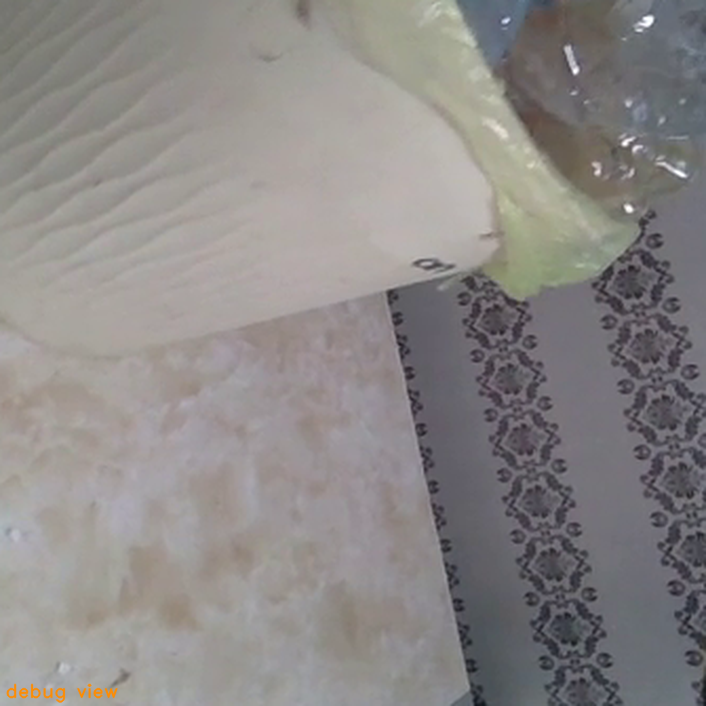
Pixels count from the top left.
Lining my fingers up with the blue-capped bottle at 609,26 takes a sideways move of 4 inches right.
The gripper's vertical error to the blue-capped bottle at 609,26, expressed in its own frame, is 2 inches up.
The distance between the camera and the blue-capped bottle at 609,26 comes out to 10 inches.
